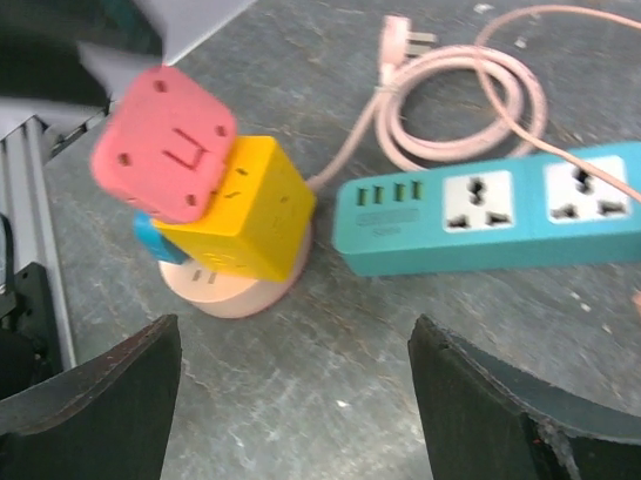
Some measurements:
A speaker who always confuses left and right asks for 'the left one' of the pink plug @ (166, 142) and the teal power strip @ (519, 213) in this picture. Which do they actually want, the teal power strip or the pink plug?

the teal power strip

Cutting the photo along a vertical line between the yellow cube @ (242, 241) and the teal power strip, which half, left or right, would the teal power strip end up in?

right

